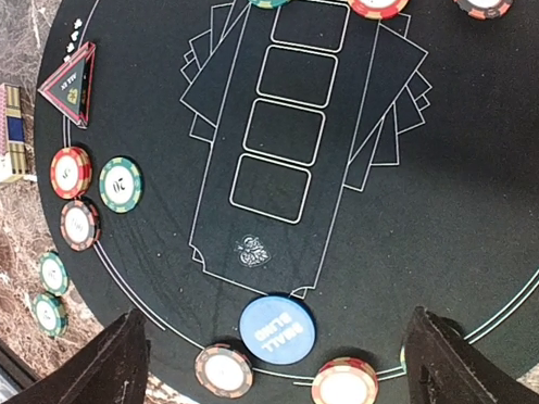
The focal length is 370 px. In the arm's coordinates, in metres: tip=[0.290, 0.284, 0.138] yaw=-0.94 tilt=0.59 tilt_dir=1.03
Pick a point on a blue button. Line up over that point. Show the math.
Blue button: pixel (277, 328)
Going straight down, the gripper lands at: (330, 254)
Offset right in the image ≈ -0.032 m
Offset up in the image ≈ -0.049 m
Image right, in the arm's axes = (cos(yaw), sin(yaw)) = (cos(-0.94), sin(-0.94)) = (0.590, -0.808)
Image up, in the arm's axes = (-sin(yaw), cos(yaw)) = (0.808, 0.590)
Move = offset right × image right + offset up × image up = -0.032 × (0.590, -0.808) + (-0.049) × (0.808, 0.590) = (-0.058, -0.003) m
Goal = tip + move = (0.290, 0.284) + (-0.058, -0.003) = (0.232, 0.281) m
Length of the move = √((-0.058)² + (-0.003)²) = 0.058 m
Already lined up (within 0.02 m)? 0.058 ≥ 0.02, so no
